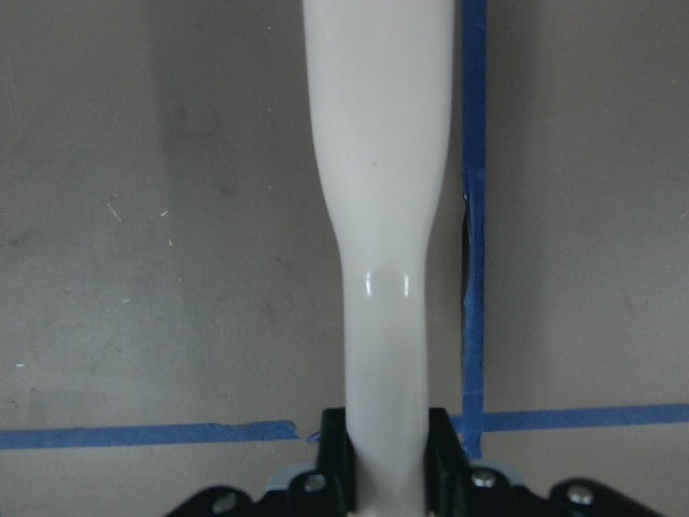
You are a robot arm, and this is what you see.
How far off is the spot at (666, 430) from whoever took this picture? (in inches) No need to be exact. 9 inches.
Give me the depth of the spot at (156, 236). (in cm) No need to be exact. 22 centimetres.
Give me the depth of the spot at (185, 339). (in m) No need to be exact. 0.23 metres.
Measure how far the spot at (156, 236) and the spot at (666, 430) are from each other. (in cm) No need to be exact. 25 centimetres.
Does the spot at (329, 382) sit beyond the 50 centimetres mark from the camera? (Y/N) N.
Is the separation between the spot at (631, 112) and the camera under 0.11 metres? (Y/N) N.
